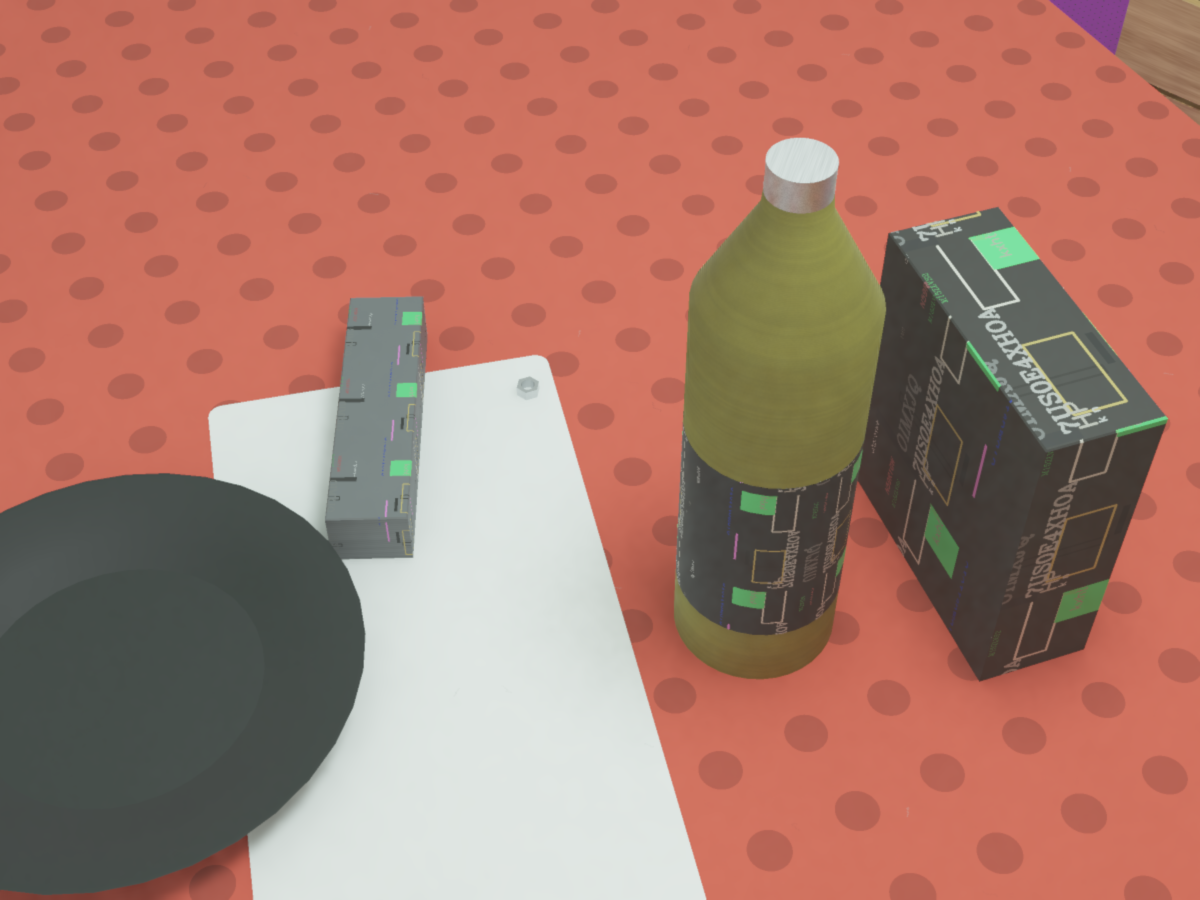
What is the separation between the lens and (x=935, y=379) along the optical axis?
2.744ft

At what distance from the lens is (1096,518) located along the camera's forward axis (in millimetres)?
799

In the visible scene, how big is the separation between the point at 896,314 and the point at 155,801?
452 millimetres

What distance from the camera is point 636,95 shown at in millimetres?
1235

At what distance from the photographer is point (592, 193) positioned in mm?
1157

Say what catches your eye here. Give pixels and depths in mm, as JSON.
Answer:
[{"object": "nut", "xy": [527, 392], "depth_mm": 1015}, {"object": "plate", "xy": [161, 675], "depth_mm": 878}]

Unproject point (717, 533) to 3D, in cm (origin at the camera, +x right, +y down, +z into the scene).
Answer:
(5.7, 4.1, 80.4)

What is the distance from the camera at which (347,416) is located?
3.155ft

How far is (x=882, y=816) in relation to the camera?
0.825 meters

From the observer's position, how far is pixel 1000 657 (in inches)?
34.12

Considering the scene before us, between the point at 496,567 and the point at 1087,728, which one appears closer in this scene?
the point at 1087,728

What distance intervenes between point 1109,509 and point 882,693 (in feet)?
0.522

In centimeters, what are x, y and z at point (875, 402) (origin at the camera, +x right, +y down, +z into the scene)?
(15.3, -2.6, 91.9)

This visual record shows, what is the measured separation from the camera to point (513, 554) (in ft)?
3.077

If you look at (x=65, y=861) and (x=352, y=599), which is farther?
(x=352, y=599)

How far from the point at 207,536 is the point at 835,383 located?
1.298 ft

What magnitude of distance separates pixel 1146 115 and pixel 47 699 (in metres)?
0.863

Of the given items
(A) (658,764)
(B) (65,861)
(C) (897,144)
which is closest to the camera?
(B) (65,861)
